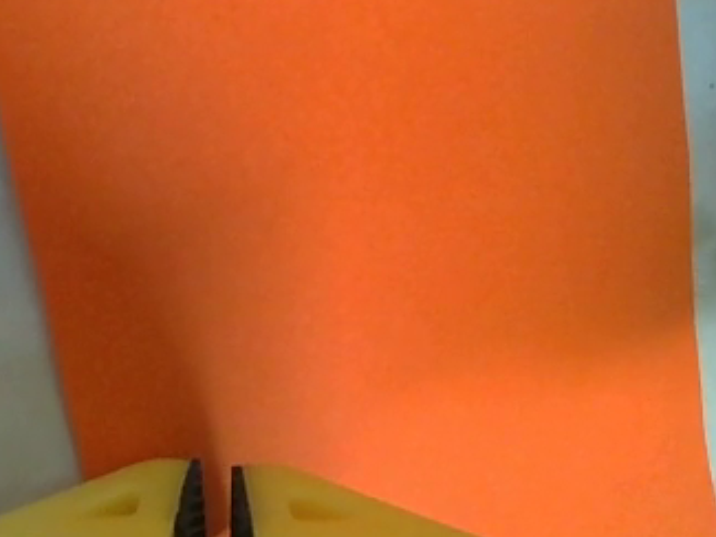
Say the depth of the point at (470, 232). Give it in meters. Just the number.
0.11
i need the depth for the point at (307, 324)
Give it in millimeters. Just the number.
101
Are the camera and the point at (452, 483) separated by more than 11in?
no
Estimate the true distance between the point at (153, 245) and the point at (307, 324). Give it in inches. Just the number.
1
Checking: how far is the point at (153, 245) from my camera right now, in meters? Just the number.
0.09
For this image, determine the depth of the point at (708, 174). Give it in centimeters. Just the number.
14
